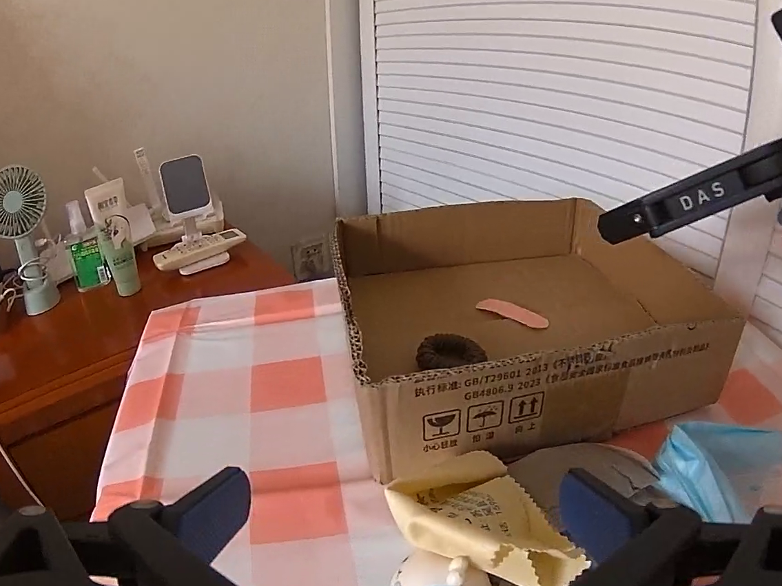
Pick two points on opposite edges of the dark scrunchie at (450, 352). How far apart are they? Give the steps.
Real span ~ 4.5 cm
Edge pixels: (416, 354), (480, 345)
Span in pixels = sqrt((480 - 416)**2 + (354 - 345)**2) = 65 px
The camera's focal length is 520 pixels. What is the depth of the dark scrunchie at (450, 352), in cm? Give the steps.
Distance = focal length * real span / span in pixels = 520 * 4.5 / 65 = 36.0 cm
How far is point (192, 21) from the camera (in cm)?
70.9
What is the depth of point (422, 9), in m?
0.729
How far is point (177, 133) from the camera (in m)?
0.798
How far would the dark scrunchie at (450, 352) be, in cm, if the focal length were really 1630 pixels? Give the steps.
Distance = focal length * real span / span in pixels = 1630 * 4.5 / 65 = 112.8 cm
